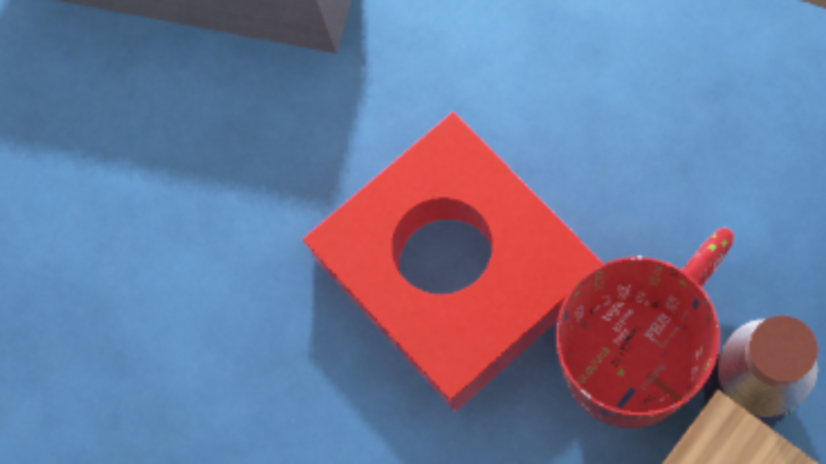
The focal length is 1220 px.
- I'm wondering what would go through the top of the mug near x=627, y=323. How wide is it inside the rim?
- approx. 8 centimetres
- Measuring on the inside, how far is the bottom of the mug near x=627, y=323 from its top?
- approx. 6 centimetres
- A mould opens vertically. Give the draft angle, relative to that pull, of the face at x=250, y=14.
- approx. 0°
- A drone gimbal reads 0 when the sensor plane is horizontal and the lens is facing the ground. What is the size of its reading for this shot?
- approx. 20°
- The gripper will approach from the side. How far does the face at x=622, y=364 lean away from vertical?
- approx. 90°
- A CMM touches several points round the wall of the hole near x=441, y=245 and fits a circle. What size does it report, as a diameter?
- approx. 5 centimetres
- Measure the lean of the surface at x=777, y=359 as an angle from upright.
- approx. 90°
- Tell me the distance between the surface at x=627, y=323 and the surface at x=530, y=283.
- approx. 6 centimetres
